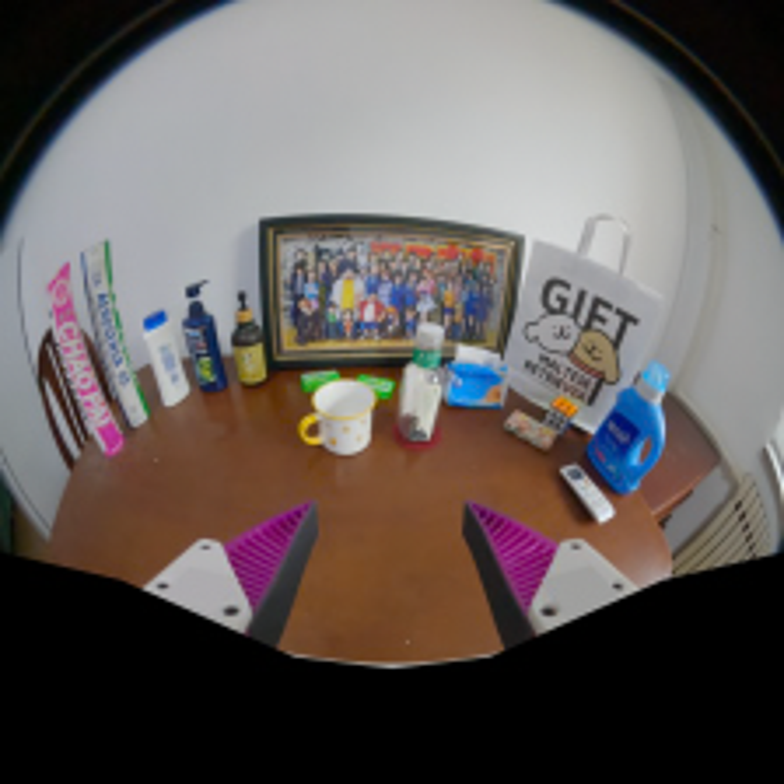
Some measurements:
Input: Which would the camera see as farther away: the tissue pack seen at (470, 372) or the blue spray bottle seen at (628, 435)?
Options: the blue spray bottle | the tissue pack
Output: the tissue pack
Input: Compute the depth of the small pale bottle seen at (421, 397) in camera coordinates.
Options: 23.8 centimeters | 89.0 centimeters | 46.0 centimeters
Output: 46.0 centimeters
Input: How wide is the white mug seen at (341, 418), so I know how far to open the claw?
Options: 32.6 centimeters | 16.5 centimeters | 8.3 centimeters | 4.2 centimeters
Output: 8.3 centimeters
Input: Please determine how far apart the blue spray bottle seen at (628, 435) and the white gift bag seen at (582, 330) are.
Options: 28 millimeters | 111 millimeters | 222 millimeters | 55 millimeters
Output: 222 millimeters
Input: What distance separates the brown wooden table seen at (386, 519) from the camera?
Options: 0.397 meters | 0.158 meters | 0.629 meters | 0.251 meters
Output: 0.397 meters
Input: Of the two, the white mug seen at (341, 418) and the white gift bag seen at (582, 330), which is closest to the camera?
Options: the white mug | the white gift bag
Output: the white mug
